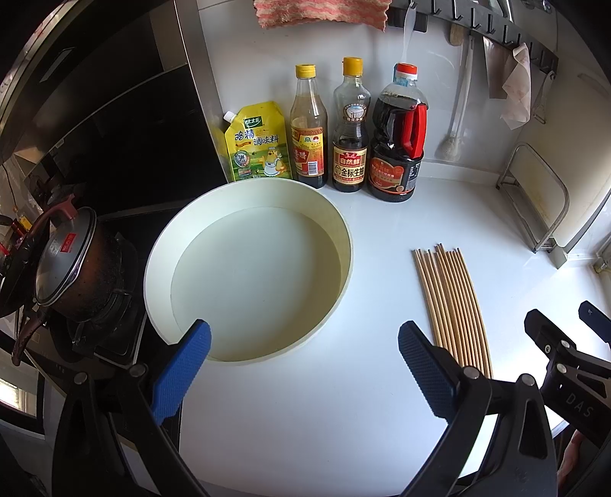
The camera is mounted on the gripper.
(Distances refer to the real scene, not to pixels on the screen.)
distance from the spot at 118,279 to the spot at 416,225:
525mm
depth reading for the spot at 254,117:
389mm
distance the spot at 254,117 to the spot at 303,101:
121mm
